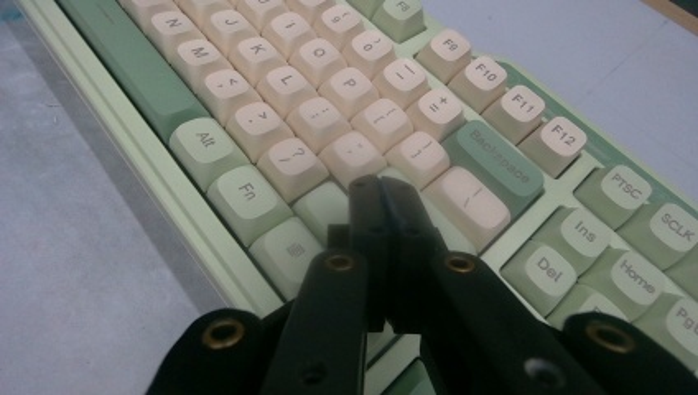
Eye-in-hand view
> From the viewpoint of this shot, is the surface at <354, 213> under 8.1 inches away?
Yes
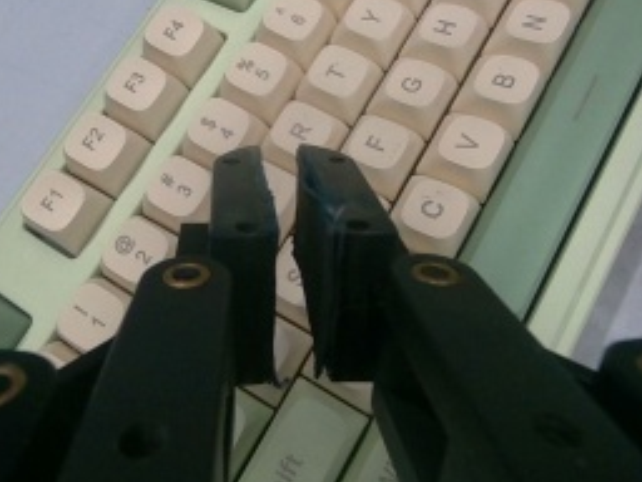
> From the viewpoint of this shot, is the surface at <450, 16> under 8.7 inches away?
Yes
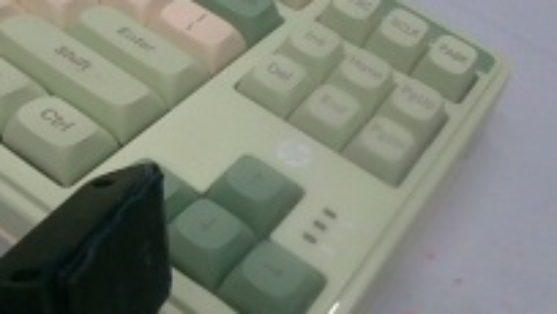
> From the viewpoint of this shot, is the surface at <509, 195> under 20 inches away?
Yes
